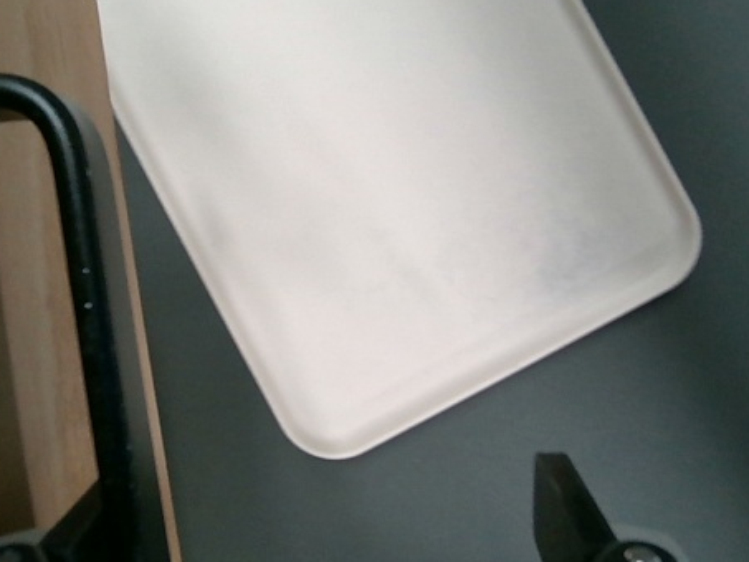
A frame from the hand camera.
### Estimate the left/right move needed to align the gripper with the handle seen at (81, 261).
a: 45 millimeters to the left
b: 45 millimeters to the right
a

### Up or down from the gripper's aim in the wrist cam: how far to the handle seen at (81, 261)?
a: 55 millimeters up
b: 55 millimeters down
a

